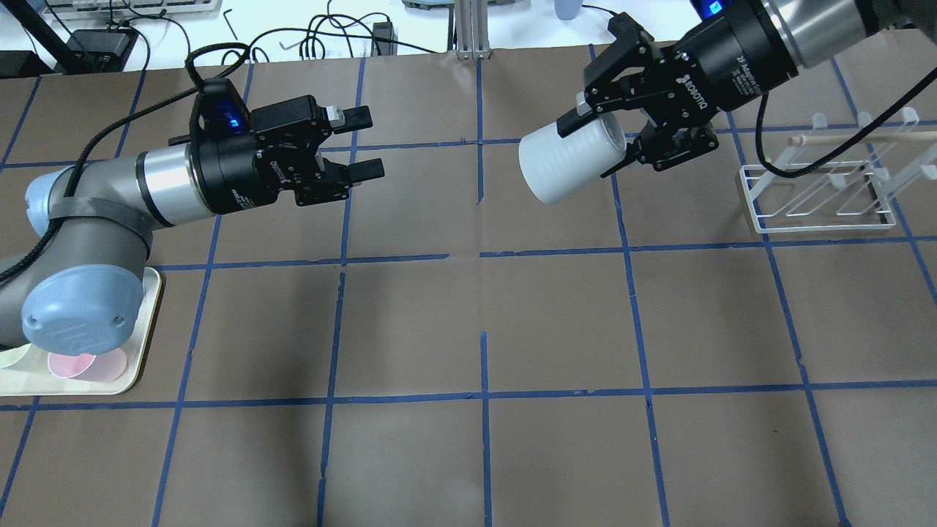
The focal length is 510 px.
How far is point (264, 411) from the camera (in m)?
0.796
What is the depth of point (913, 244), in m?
0.848
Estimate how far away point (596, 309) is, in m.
0.833
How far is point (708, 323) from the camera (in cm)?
81.2
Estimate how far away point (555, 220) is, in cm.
90.4
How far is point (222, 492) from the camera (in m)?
0.747
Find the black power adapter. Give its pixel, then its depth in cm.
(385, 30), 121.7 cm
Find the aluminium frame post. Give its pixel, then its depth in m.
(471, 16), 0.968 m
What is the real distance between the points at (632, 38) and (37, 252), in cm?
50.9
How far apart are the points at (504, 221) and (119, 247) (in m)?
0.592
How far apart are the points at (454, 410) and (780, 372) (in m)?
0.497
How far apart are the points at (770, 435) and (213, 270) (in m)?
0.933
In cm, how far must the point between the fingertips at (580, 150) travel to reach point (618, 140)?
3.6
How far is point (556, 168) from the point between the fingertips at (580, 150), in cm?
3.9
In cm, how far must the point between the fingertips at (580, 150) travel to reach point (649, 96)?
8.8
